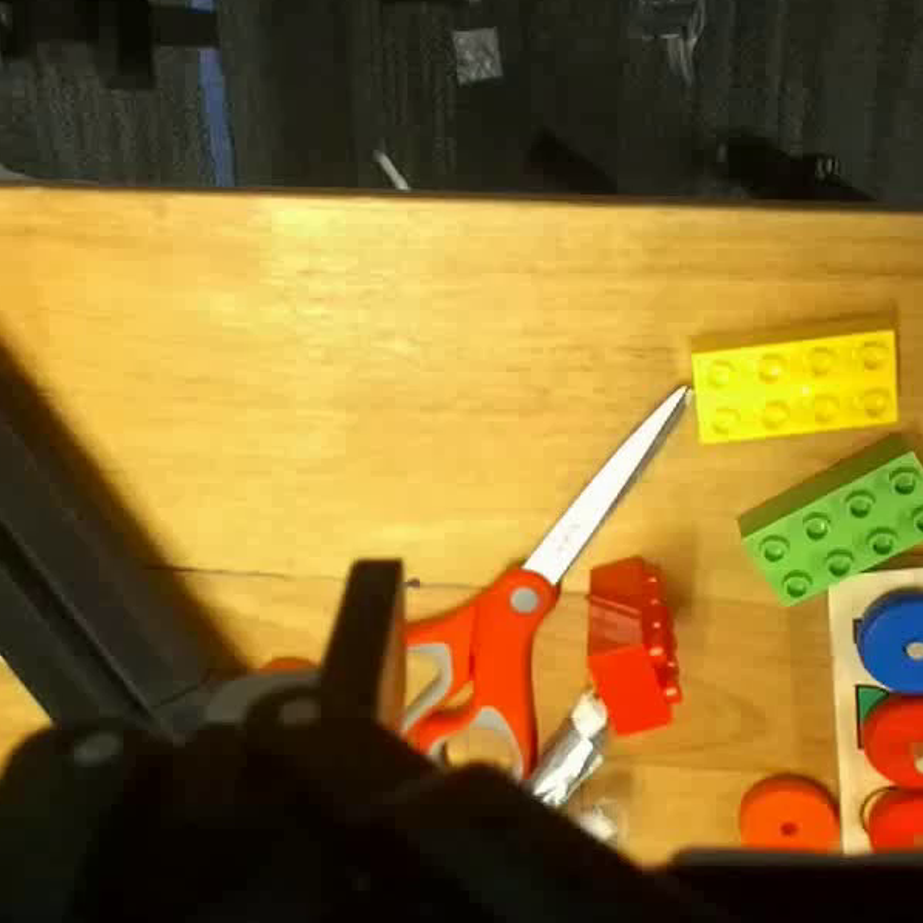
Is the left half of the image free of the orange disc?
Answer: yes
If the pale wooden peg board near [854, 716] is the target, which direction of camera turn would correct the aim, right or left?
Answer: right
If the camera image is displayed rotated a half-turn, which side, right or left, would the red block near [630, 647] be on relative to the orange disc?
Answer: right
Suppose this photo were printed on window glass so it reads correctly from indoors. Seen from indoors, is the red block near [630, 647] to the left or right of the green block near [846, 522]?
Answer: left
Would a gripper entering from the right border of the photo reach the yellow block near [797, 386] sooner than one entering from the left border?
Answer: yes
